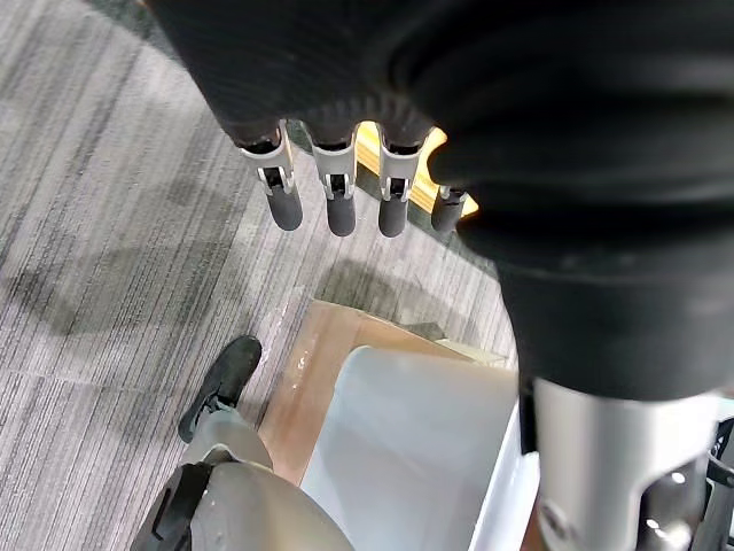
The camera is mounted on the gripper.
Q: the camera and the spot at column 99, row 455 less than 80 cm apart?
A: Yes
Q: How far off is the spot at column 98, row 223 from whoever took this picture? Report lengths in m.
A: It's 0.497 m away.
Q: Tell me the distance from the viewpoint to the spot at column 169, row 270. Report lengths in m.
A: Approximately 0.546 m.
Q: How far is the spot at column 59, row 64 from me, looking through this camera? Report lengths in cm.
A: That's 45.5 cm.
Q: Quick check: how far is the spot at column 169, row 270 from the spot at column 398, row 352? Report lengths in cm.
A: It comes to 38.6 cm.
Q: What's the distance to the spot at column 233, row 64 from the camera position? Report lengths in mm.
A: The depth is 78 mm.
